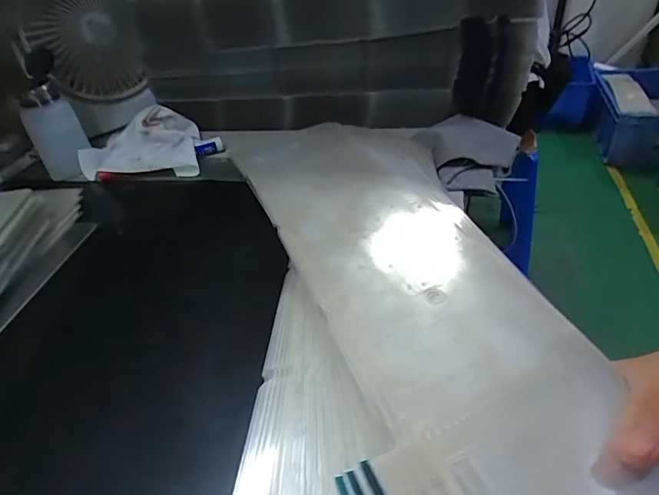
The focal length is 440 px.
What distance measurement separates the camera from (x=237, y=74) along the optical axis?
1.677ft

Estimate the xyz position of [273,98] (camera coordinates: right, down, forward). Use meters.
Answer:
(-0.068, -0.178, 0.527)

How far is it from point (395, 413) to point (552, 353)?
0.321 ft

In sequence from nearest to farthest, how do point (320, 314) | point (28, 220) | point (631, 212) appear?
point (320, 314) < point (28, 220) < point (631, 212)

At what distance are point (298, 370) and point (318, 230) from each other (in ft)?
0.40

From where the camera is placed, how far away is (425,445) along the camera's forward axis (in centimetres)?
20.4

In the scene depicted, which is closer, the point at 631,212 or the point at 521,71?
the point at 521,71

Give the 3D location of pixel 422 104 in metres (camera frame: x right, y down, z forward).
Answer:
(0.106, -0.162, 0.500)

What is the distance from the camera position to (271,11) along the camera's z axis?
455 mm

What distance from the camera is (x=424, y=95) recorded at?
1.621ft

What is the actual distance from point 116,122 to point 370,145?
368mm

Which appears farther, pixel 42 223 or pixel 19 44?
pixel 19 44

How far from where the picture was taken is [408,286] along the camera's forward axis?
29.0 centimetres

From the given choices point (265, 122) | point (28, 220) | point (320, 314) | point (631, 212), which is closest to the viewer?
point (320, 314)

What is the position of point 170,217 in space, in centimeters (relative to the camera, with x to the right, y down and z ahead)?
(-17.1, -3.2, 47.3)

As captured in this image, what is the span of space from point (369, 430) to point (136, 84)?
550mm

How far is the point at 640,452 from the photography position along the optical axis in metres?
0.19

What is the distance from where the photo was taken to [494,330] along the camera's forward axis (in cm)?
25.9

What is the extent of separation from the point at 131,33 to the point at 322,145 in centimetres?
26.8

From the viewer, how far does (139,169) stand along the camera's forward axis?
0.49 m

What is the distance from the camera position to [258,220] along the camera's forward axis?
384mm

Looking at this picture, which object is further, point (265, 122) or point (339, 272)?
point (265, 122)

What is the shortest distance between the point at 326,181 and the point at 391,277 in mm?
142
